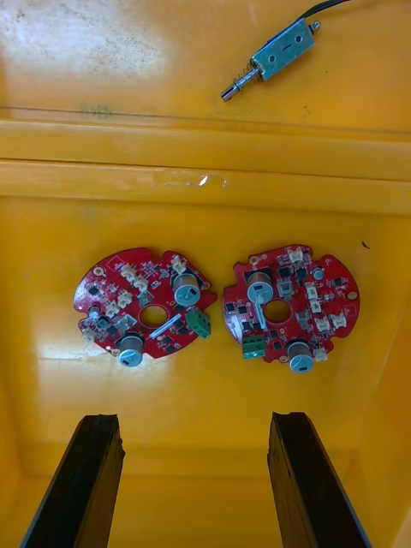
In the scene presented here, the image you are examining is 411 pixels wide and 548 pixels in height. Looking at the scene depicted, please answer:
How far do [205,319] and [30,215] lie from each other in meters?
0.133

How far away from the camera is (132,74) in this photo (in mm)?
183

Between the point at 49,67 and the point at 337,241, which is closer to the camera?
the point at 49,67

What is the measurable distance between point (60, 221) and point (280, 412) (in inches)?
9.02

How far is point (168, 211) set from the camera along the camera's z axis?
8.37 inches

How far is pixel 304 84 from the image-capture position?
18.6 cm

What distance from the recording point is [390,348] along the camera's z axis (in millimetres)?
254

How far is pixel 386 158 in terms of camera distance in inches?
5.52

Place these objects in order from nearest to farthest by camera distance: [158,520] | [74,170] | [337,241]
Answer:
[74,170], [337,241], [158,520]

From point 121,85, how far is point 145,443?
28.0cm

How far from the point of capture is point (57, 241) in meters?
0.218

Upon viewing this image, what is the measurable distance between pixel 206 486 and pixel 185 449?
0.049m

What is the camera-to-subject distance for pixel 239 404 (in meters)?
0.278

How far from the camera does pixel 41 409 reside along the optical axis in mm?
277

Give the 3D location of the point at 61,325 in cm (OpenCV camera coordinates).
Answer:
(-9.9, 4.4, 24.4)

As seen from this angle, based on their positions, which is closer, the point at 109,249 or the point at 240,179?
the point at 240,179

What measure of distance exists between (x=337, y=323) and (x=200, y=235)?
0.109 m

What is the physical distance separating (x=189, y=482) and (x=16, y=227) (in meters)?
0.271

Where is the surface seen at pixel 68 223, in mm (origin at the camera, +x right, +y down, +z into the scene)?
(-82, -27, 214)

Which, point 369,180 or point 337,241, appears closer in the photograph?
point 369,180

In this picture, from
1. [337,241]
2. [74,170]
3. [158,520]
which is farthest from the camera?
[158,520]

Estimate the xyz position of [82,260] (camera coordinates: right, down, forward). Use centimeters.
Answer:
(-7.6, -0.3, 22.4)

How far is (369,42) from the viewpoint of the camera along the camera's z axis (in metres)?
0.179
